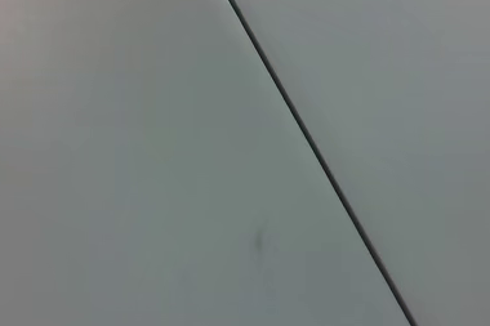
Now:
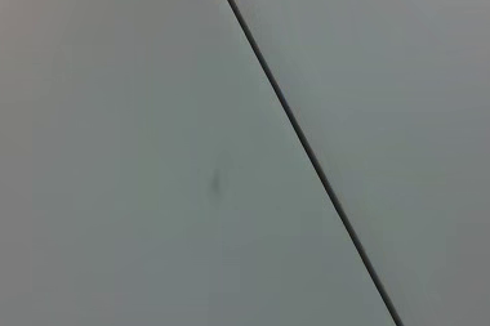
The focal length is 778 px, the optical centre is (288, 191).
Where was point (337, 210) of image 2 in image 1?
[378, 266]
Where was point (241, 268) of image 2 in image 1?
[287, 325]
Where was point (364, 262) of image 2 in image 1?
[406, 316]
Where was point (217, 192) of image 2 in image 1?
[261, 251]
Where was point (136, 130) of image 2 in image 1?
[182, 194]
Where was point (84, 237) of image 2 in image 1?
[135, 298]
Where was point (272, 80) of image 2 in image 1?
[310, 141]
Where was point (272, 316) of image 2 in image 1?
out of view
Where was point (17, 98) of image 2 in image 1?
[69, 166]
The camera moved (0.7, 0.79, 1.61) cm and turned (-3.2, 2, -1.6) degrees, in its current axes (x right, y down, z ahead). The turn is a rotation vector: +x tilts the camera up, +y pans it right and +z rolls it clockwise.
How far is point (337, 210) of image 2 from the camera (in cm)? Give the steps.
Match in image 1: (378, 266)
Lens distortion: small
With the camera's turn undone = (378, 266) rotated by (3.2, -2, 1.6) degrees = (349, 224)
Disparity in y = 224 − 210 = 14 px
Pixels from centre = 224 − 191 = 33 px
Depth = (focal length × move down − pixels from centre × move ahead) ÷ disparity = (778 × 0.79 − 33 × 1.61) ÷ 14 = (614.62 − 53.13) ÷ 14 = 561.49 ÷ 14 = 40.1 cm
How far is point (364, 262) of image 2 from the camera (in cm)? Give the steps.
Match in image 1: (406, 316)
Lens distortion: small
With the camera's turn undone = (406, 316) rotated by (3.2, -2, 1.6) degrees = (375, 274)
Disparity in y = 274 − 262 = 12 px
Pixels from centre = 274 − 191 = 83 px
Depth = (focal length × move down − pixels from centre × move ahead) ÷ disparity = (778 × 0.79 − 83 × 1.61) ÷ 12 = (614.62 − 133.63) ÷ 12 = 480.99 ÷ 12 = 40.1 cm
